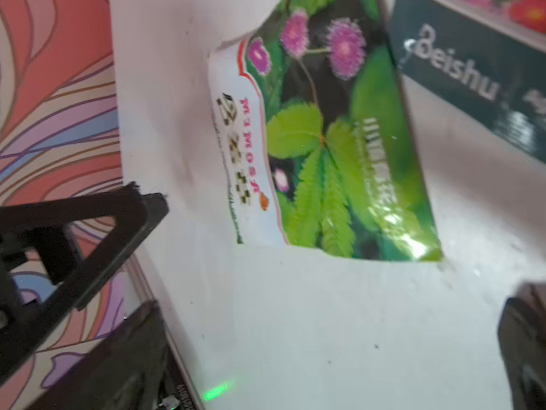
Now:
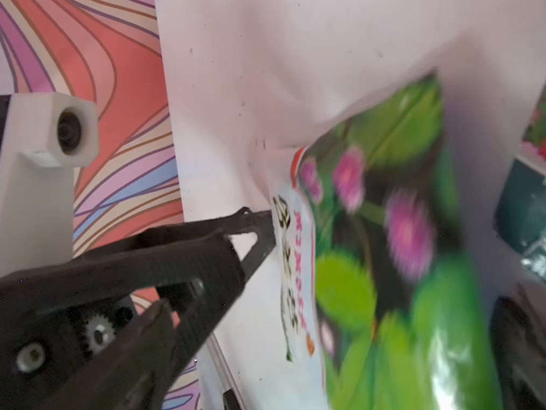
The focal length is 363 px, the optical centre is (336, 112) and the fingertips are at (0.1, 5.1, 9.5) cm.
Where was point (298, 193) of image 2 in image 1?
[245, 77]
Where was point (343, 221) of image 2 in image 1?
[289, 76]
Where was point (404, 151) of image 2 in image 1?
out of view
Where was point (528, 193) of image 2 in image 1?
[406, 9]
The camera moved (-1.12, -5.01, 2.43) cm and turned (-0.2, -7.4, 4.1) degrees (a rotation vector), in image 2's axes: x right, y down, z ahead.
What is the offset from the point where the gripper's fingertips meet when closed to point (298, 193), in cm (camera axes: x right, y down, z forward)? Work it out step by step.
Same point in image 1: (245, 77)
Lens distortion: small
Without the rotation = (245, 77) rotated by (0.2, 7.4, -4.1) degrees = (291, 81)
Parallax in y = 81 - 193 = -112 px
Pixels from centre = 81 - 112 = -31 px
Depth = (focal length · move down - pixels from centre · move ahead) / parallax = (363 · (-5.01) - (-31) · 2.43) / (-112) = (-1818.63 - (-75.33)) / (-112) = -1743.3 / (-112) = 15.6 cm
Right of the camera ≈ -1.6 cm
Down from the camera ≈ 3.2 cm
From the fingertips = (right, down, depth) - fingertips = (-1.6, 3.2, 15.6) - (0.1, 5.1, 9.5) = (-1.7, -1.9, 6.1) cm
Is that point where the fingertips would close? no
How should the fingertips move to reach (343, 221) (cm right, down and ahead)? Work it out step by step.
Same point in image 1: (289, 76)
Lens distortion: small
Without the rotation = (289, 76) rotated by (0.2, 7.4, -4.1) degrees = (334, 77)
Parallax in y = 77 - 221 = -144 px
Pixels from centre = 77 - 112 = -35 px
Depth = (focal length · move down - pixels from centre · move ahead) / parallax = (363 · (-5.01) - (-35) · 2.43) / (-144) = (-1818.63 - (-85.05)) / (-144) = -1733.58 / (-144) = 12.0 cm
Right of the camera ≈ 0.2 cm
Down from the camera ≈ 3.3 cm
From the fingertips = (right, down, depth) - fingertips = (0.2, 3.3, 12.0) - (0.1, 5.1, 9.5) = (0.1, -1.8, 2.5) cm
Is that point where the fingertips would close? no
